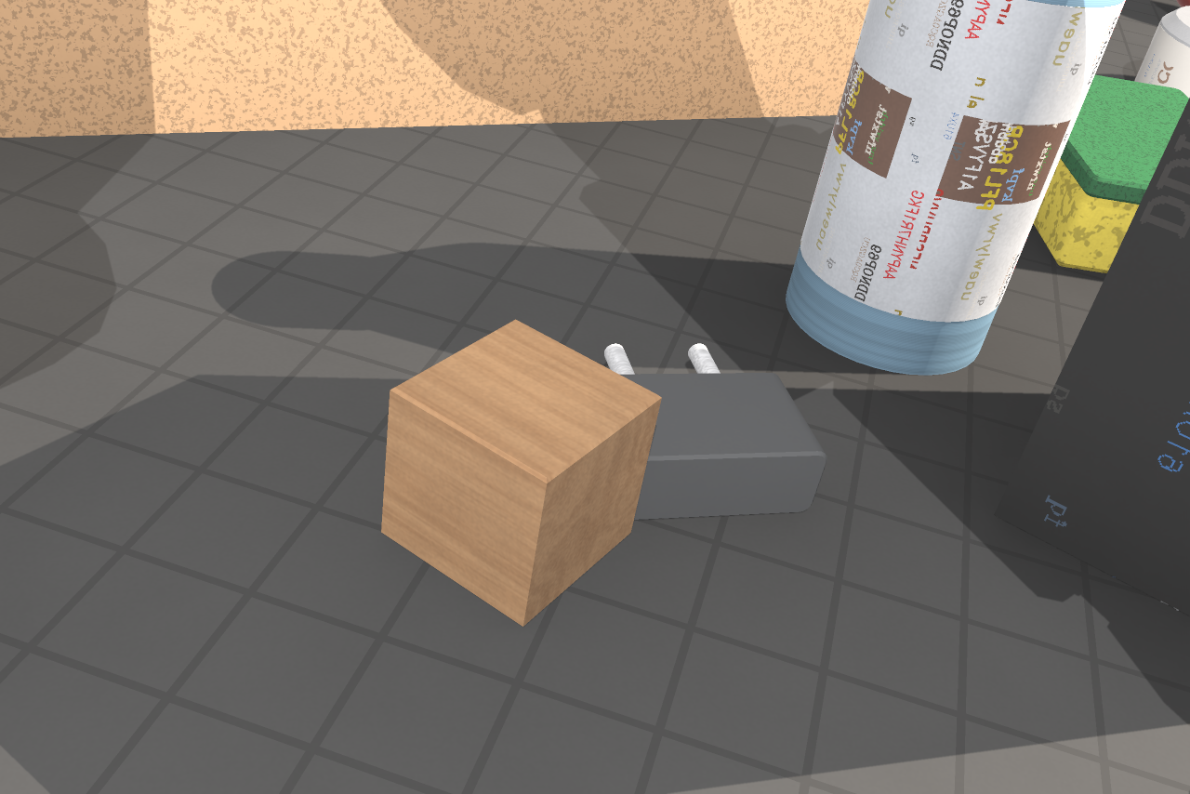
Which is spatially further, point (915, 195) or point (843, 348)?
point (843, 348)

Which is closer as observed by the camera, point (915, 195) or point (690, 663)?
point (690, 663)

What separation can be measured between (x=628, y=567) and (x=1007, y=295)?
16.3cm

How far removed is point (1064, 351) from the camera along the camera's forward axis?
0.292 meters

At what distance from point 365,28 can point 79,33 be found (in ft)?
0.241

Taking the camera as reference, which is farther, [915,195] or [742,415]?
[915,195]

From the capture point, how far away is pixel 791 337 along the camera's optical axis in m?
0.277

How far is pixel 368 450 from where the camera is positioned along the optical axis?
21.9 centimetres

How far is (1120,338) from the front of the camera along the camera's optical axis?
20.2cm

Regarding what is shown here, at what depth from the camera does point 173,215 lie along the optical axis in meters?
0.279

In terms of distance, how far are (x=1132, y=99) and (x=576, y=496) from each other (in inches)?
11.37

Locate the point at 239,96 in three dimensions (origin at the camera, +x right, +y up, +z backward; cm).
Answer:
(-9.8, 8.3, -31.7)

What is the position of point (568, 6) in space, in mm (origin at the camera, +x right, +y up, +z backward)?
(-8, 115, -341)

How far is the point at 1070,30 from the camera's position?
8.87 inches

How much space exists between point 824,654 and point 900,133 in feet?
0.373

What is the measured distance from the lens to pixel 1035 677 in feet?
0.646

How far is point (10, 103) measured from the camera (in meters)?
0.294
